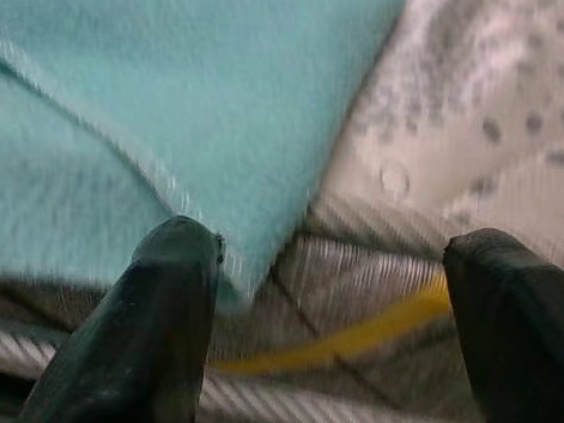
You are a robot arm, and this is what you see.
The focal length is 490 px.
In this image, the depth of point (173,223) is roughly 10.1 cm.
The actual distance between point (155,104) and point (173,223) is close to 3.9 cm.
From the camera's viewpoint, the closer of point (192,273) and point (452,72) is point (192,273).
Looking through the camera, point (159,18) is about 14.3 cm away.
The estimated depth of point (155,104) from the camera is 12.5 cm.
